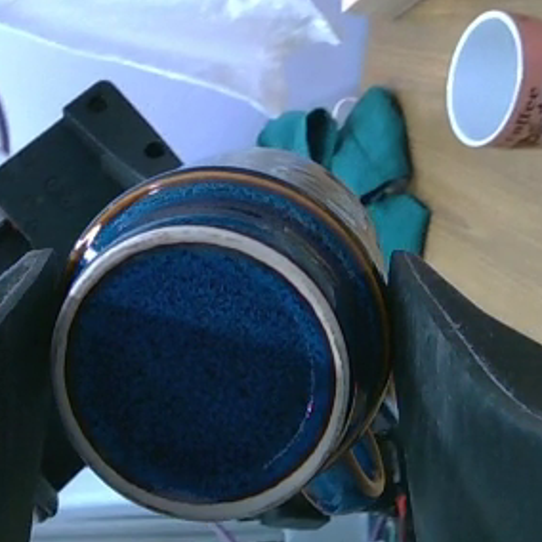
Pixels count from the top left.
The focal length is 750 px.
<question>Would turning the camera to the left make the pinkish mug at <506, 50> drift toward the edge of the frame? Format: JSON</question>
<answer>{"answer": "yes"}</answer>
<question>A tight bounding box around the dark blue mug at <222, 355> must grow to also include the pinkish mug at <506, 50>. Which side edge has to be pushed outward, the left or right one? Format: JSON</question>
<answer>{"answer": "right"}</answer>
